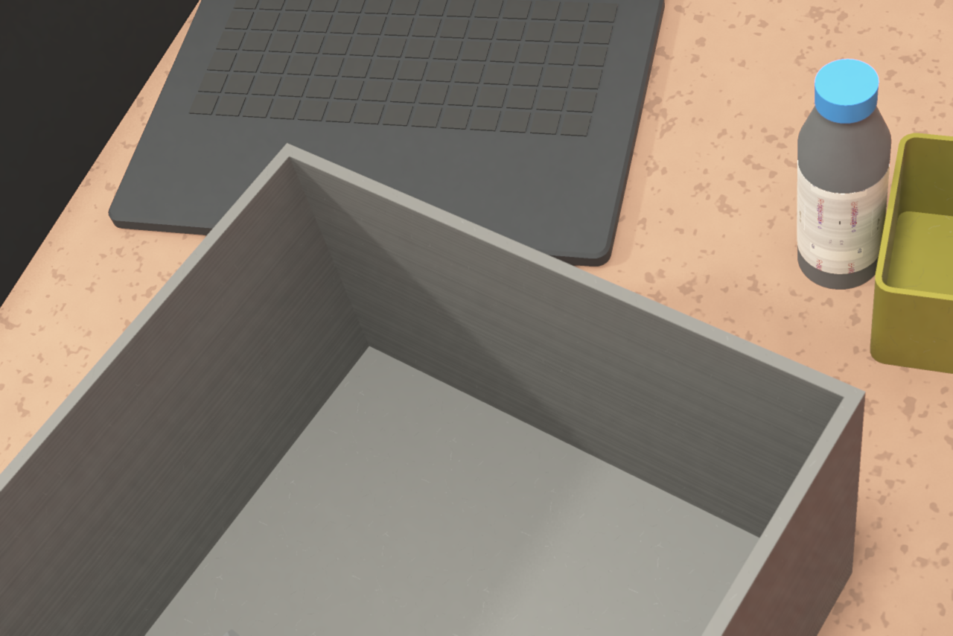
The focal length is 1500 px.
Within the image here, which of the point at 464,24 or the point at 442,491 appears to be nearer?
the point at 442,491

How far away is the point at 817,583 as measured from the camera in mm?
663

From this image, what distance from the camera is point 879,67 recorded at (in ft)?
2.977

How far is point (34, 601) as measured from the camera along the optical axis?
0.686 m

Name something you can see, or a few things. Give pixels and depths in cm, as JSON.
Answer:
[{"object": "laptop", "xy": [407, 110], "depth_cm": 93.7}]

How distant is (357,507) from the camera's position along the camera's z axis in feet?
2.607

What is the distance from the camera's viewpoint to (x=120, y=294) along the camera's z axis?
91.0 cm

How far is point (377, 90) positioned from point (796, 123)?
26.2 cm

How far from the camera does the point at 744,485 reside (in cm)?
70.8

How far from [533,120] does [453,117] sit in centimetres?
5.1

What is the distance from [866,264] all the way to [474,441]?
232 mm

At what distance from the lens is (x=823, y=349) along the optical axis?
0.803m

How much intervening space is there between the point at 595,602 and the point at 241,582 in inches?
7.32

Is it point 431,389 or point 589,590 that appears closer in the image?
point 589,590

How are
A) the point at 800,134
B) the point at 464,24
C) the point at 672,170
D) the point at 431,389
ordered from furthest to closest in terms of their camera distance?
the point at 464,24 → the point at 672,170 → the point at 431,389 → the point at 800,134

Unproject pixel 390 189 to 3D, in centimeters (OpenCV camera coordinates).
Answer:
(-4.0, -6.0, 69.4)

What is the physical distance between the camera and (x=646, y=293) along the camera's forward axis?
2.767 ft

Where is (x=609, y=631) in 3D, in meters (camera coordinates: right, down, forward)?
(0.065, 0.153, 0.731)
